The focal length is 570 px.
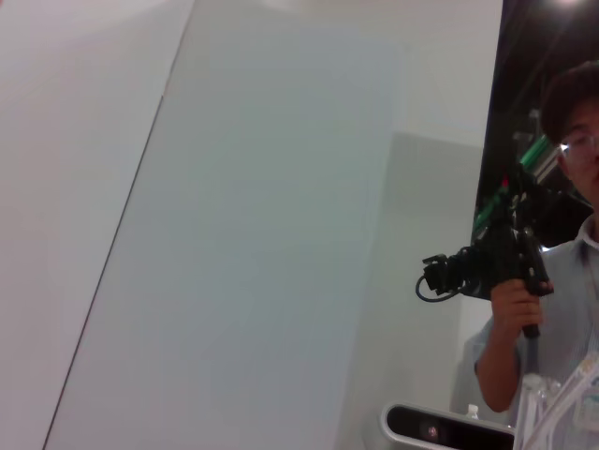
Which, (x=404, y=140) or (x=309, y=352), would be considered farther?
(x=404, y=140)

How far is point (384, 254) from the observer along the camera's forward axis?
1918 millimetres

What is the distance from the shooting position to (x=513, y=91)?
3860 millimetres

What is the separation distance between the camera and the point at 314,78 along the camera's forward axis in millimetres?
983

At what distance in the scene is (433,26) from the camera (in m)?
2.23

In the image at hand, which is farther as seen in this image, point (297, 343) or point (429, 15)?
point (429, 15)

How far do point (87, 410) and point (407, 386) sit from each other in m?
1.17

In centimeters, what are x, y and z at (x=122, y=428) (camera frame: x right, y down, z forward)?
(-23.2, 27.3, 78.0)

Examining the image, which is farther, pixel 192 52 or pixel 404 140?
pixel 404 140

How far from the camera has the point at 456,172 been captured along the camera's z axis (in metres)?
2.08

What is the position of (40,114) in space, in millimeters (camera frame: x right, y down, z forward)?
(-280, -125, 638)

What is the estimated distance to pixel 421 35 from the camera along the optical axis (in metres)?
2.21

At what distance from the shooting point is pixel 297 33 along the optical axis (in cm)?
101.0

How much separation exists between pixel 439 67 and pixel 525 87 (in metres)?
1.92

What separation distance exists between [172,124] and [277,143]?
0.17m

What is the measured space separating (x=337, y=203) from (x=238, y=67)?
0.951 ft

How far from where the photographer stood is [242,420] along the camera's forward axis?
79.4 cm

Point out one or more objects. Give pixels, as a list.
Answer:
- person [554,277]
